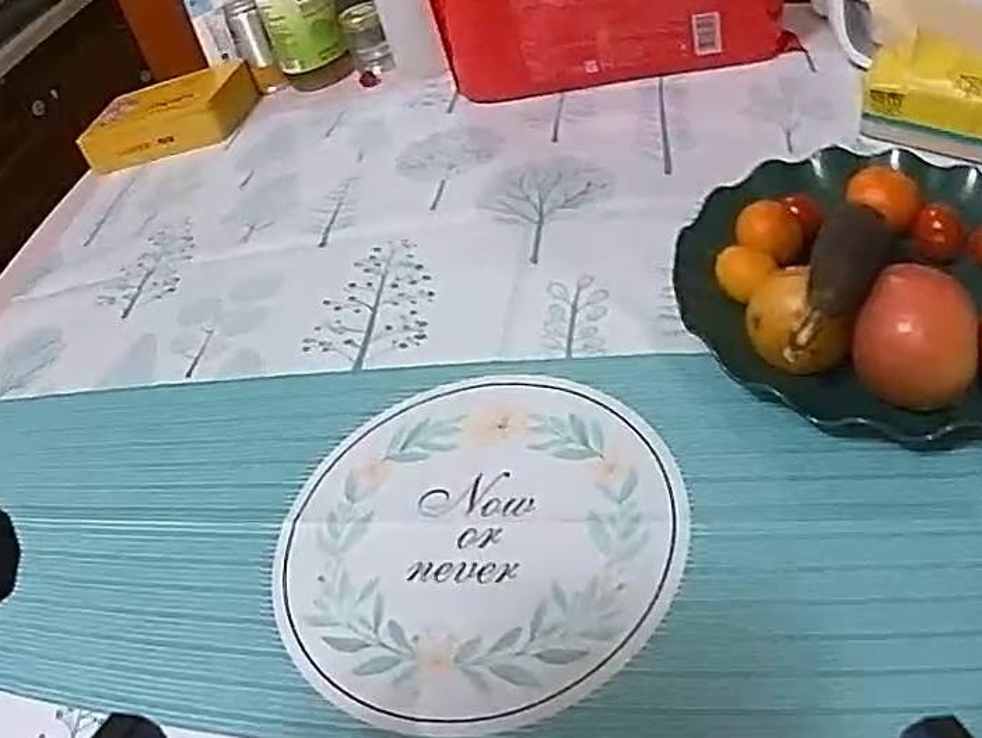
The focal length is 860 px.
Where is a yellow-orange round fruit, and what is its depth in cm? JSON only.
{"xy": [765, 224], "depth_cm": 45.2}
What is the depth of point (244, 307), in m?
0.57
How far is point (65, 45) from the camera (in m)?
1.59
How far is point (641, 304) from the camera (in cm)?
48.4
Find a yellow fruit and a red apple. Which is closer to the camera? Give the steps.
Yellow fruit: pixel (789, 338), depth ≈ 39.3 cm
Red apple: pixel (914, 350), depth ≈ 35.4 cm
Compare the depths: 35.4 < 39.3
Closer to the camera: red apple
